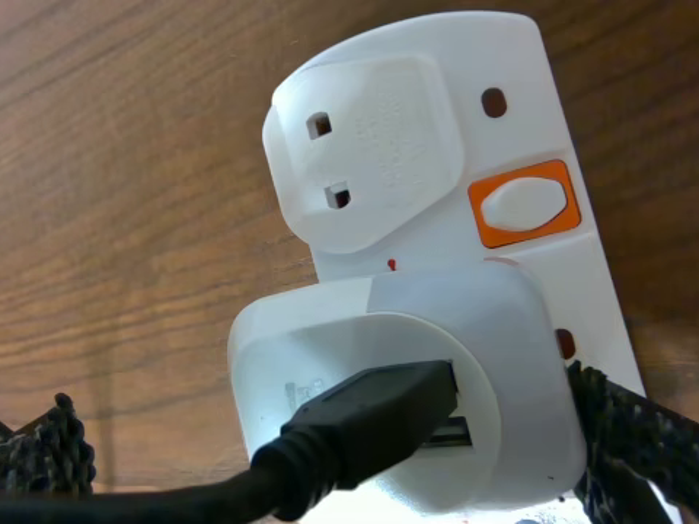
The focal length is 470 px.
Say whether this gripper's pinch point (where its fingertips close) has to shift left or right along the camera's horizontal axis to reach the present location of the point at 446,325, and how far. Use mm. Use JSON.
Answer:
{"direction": "right", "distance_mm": 25}

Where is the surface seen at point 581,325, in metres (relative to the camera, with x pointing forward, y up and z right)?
(0.107, -0.014, 0.050)

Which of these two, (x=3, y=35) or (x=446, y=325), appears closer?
(x=446, y=325)

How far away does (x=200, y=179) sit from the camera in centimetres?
16.5

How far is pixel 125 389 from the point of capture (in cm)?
18.7

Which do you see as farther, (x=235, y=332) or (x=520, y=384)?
(x=235, y=332)

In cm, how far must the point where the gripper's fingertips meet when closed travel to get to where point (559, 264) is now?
6.6

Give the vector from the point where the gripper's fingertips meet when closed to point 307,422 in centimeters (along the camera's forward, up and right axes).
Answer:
(-3.8, 1.5, 0.4)

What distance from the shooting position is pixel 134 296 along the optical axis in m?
0.181

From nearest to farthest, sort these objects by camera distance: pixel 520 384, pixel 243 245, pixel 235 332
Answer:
pixel 520 384 → pixel 235 332 → pixel 243 245

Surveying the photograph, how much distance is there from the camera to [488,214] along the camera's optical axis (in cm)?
10.9

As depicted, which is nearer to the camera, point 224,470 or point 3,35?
point 224,470

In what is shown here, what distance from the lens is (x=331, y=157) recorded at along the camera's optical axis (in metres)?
0.117

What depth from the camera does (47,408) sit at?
207 mm

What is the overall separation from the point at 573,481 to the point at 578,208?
0.184ft

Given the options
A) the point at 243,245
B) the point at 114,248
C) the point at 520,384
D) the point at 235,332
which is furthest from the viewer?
the point at 114,248

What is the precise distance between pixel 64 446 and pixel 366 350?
57mm

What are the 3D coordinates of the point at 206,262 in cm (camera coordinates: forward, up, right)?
(16.7, 0.0, -5.2)

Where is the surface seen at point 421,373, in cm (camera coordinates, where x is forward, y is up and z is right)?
(7.3, -1.7, 1.1)

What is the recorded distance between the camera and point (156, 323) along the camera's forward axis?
17.8 cm

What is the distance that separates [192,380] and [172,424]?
0.022 m

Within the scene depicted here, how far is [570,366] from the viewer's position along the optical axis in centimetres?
10.5

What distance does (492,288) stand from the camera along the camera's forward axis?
8.4 cm

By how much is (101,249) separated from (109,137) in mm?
45

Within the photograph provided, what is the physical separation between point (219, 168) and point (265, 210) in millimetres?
24

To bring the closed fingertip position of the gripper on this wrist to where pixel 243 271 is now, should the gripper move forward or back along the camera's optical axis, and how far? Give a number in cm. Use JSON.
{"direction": "forward", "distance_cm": 6.7}
